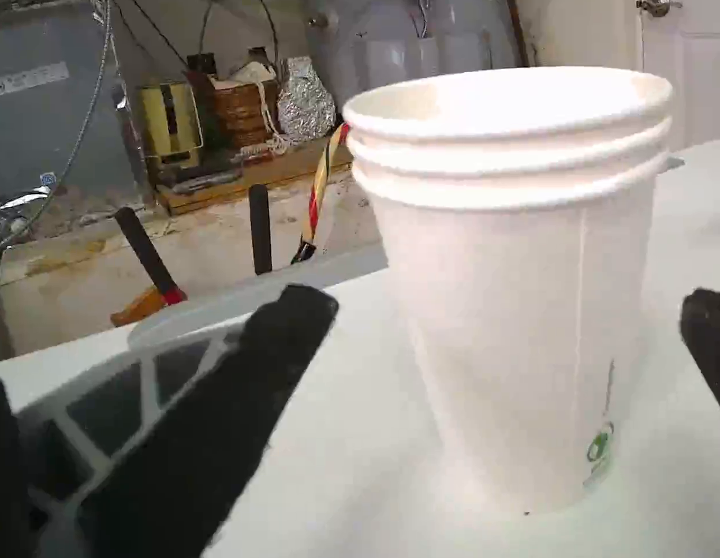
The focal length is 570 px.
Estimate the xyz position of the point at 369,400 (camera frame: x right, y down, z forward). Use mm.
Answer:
(3, 50, 241)

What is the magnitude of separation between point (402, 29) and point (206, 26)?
2.189 feet

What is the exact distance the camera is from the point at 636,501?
0.551 feet

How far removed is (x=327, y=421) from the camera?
0.23 meters

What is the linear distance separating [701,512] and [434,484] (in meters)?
0.09

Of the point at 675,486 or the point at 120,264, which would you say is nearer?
the point at 675,486

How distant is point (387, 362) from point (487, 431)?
0.337 ft

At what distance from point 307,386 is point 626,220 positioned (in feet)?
0.55

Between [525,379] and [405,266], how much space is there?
4.2 centimetres

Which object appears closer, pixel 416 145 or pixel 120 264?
pixel 416 145

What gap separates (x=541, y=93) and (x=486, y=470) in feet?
0.40

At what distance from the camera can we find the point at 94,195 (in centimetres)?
122.6

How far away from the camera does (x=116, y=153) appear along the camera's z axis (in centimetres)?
121.3

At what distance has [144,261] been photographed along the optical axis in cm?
94.4

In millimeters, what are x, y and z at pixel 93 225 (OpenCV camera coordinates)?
(-532, -96, 1184)

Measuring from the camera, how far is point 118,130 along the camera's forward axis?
3.930ft

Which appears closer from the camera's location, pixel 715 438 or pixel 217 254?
pixel 715 438

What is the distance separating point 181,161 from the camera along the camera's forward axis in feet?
4.36

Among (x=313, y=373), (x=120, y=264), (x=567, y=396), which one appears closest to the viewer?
(x=567, y=396)

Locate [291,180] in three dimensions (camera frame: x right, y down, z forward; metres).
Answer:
(-0.148, -0.197, 1.196)

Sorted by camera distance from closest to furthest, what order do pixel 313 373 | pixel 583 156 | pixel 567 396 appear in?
1. pixel 583 156
2. pixel 567 396
3. pixel 313 373

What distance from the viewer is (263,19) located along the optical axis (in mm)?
1670

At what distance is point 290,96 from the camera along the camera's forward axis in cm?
147.0
